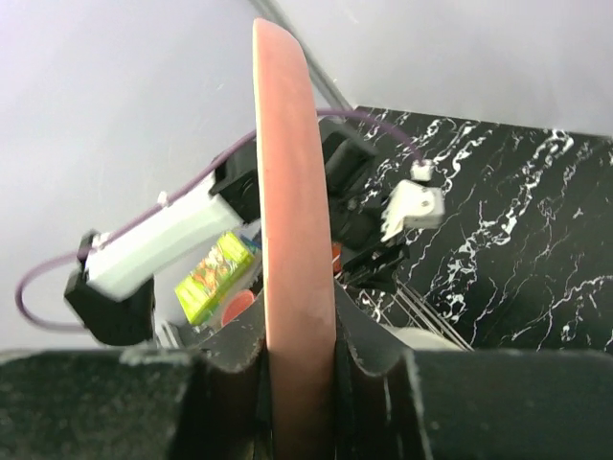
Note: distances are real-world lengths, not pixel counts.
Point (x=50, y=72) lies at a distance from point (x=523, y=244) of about 0.841 m.
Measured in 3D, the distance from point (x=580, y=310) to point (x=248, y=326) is 0.489 m.
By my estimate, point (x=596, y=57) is 0.452 m from the camera.
